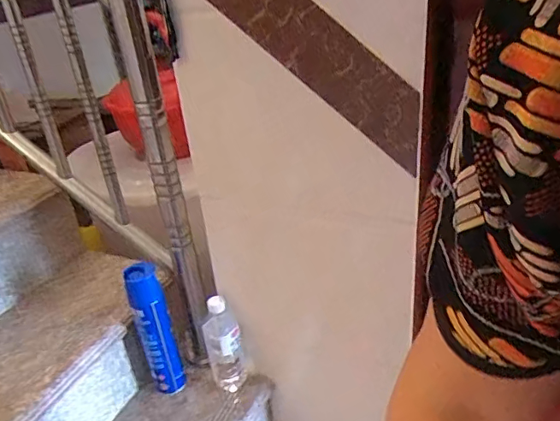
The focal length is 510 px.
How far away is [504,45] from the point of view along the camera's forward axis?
0.189 metres

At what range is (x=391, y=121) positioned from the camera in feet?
2.272

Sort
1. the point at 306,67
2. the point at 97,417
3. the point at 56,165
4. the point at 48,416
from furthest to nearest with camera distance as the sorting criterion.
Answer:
1. the point at 56,165
2. the point at 97,417
3. the point at 48,416
4. the point at 306,67

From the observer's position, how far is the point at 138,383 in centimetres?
104.5

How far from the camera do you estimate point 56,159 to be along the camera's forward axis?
1.064m

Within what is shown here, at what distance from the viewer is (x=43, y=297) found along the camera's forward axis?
3.472 feet

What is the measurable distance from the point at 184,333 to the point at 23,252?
0.370 meters

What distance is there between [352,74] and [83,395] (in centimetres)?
72.7

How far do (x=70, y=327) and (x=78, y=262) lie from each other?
0.756 feet

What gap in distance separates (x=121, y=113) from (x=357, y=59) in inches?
33.68

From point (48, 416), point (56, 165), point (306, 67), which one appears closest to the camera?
point (306, 67)

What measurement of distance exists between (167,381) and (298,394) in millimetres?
274

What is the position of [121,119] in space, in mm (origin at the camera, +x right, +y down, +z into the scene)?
(-422, -242, 1380)

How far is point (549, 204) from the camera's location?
0.193 meters

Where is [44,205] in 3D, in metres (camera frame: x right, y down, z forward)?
(-0.482, -0.009, 1.054)

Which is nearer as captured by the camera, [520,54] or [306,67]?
[520,54]

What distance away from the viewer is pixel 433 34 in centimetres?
62.8

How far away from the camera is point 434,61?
25.23 inches

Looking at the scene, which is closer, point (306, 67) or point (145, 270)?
point (306, 67)

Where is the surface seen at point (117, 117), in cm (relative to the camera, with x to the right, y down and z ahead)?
(-42.7, -24.4, 136.1)

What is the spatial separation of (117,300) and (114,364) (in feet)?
0.411

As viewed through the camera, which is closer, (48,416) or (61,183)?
(48,416)

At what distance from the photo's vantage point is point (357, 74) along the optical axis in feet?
2.232
